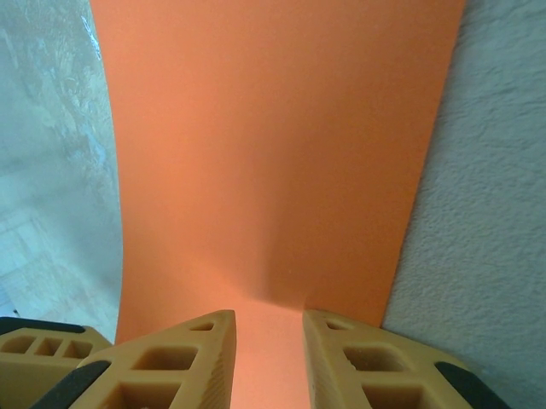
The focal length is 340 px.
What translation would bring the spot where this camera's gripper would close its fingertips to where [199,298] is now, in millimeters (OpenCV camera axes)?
(-27, 2, 30)

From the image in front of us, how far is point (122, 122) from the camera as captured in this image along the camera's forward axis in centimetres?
10.8

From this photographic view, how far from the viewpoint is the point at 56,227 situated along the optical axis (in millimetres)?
210

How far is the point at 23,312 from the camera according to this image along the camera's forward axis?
20.82 inches

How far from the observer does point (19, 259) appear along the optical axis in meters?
0.347

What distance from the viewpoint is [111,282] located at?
187 mm

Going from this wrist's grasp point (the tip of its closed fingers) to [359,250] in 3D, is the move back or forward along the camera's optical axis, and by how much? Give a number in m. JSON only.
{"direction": "back", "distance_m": 0.023}

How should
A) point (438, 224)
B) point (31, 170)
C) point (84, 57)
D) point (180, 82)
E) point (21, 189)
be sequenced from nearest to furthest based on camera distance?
1. point (438, 224)
2. point (180, 82)
3. point (84, 57)
4. point (31, 170)
5. point (21, 189)

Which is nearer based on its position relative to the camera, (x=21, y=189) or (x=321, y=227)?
(x=321, y=227)

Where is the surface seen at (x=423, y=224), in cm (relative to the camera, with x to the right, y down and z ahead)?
(2.8, 0.4, 6.1)

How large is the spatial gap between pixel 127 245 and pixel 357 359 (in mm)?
110

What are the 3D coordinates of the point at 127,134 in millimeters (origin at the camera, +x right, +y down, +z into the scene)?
(-47, -22, 109)

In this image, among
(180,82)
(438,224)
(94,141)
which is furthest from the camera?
(94,141)

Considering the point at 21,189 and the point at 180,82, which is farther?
the point at 21,189

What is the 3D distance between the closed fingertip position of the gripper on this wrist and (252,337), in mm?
22

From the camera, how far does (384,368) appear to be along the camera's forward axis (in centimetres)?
7.2

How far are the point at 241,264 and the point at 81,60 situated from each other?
0.281 feet

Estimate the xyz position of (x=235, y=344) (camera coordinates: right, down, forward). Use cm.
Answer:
(-1.0, 3.9, 9.3)

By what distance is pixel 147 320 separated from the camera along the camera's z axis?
166mm

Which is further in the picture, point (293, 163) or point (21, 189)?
point (21, 189)

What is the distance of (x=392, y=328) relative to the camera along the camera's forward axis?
0.075 metres

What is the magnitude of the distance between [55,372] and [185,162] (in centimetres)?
11.2

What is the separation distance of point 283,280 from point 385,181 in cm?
4.2

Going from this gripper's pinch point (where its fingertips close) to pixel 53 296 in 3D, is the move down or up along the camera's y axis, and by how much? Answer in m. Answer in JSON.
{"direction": "down", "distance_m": 0.055}

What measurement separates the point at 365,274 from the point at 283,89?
0.140 feet

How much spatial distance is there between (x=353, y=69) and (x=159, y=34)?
5.2 centimetres

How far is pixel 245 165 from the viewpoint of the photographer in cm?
8.1
